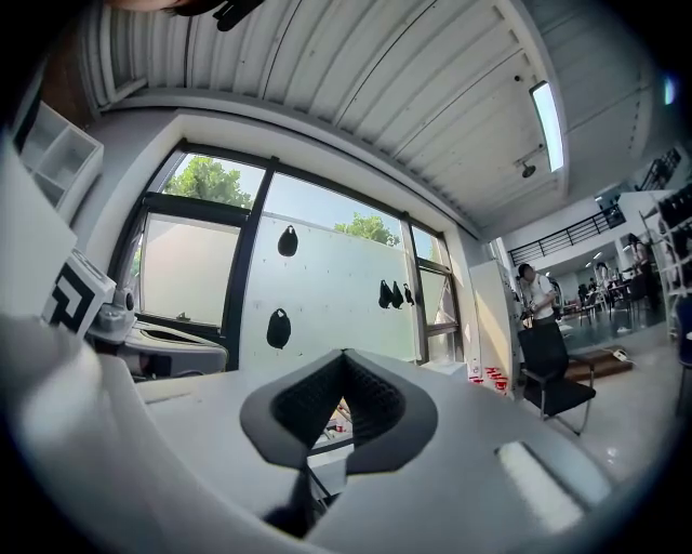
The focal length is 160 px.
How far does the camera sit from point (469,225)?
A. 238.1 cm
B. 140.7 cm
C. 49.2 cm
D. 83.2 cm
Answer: A. 238.1 cm
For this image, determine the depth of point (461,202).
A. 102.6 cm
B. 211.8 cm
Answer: B. 211.8 cm
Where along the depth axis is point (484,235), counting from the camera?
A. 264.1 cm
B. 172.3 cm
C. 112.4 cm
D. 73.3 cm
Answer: A. 264.1 cm
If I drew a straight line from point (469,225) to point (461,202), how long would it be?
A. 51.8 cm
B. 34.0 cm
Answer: A. 51.8 cm
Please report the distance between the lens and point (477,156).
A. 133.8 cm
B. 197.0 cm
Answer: A. 133.8 cm
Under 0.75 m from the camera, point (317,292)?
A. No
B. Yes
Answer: A. No
